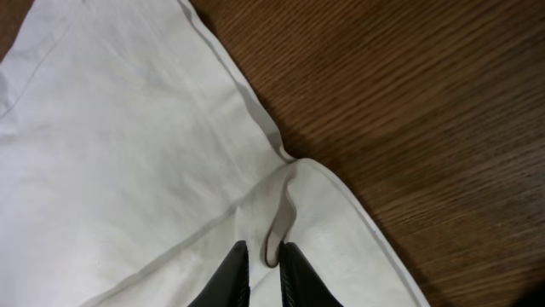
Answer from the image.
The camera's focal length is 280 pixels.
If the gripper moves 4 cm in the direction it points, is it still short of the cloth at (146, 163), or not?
Yes
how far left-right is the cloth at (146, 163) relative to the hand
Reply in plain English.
The left/right gap between the gripper fingers and the cloth at (146, 163) measures 8.0 cm to the left.
